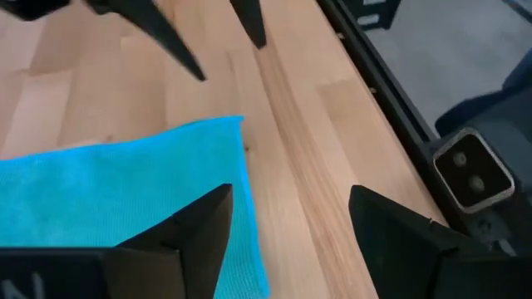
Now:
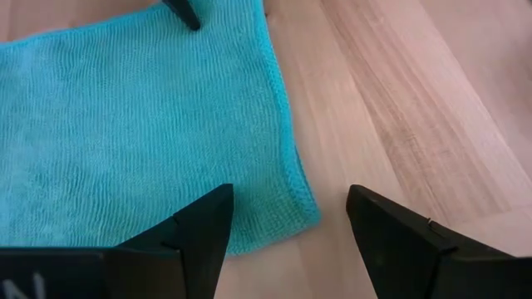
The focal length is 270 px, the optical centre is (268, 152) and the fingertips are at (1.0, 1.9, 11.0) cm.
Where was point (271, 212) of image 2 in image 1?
[239, 285]
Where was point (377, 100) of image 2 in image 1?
[314, 216]
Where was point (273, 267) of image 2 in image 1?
out of view
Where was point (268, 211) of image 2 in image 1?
[237, 284]
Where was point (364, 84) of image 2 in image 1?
[306, 204]
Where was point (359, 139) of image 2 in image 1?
[300, 243]
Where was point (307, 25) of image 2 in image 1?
[274, 160]
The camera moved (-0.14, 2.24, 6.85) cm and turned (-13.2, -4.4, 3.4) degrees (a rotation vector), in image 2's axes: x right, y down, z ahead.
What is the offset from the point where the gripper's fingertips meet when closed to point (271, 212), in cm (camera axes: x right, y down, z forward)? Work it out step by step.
In image 1: (239, 285)
Lens distortion: small, but the shift is too small to rely on once the turn is undone
Depth: about 11.1 cm
Right of the camera = (x - centre x) * depth / focal length = (271 - 268) * 11.1 / 270 = 0.1 cm
Down from the camera = (y - centre y) * depth / focal length = (212 - 152) * 11.1 / 270 = 2.5 cm
From the fingertips = (right, down, depth) - fingertips = (0.1, 2.5, 11.1) - (1.0, 1.9, 11.0) = (-0.9, 0.6, 0.1) cm
Would closing now pinch that exact spot? yes
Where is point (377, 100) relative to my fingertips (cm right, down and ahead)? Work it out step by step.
In image 1: (314, 216)
Lens distortion: small
Corrected for the turn = (314, 216) rotated by (13.2, 4.4, -3.4) degrees = (336, 150)
Parallax in y = 150 - 100 = 50 px
Pixels from centre = 150 - 152 = -2 px
Depth = (focal length * move down - pixels from centre * move ahead) / parallax = (270 * 2.24 - (-2) * 6.85) / 50 = (604.8 - (-13.7)) / 50 = 618.5 / 50 = 12.4 cm
Right of the camera = (x - centre x) * depth / focal length = (377 - 268) * 12.4 / 270 = 5.0 cm
Down from the camera = (y - centre y) * depth / focal length = (100 - 152) * 12.4 / 270 = -2.4 cm
From the fingertips = (right, down, depth) - fingertips = (5.0, -2.4, 12.4) - (1.0, 1.9, 11.0) = (4.0, -4.3, 1.4) cm
Would closing now pinch that exact spot? no
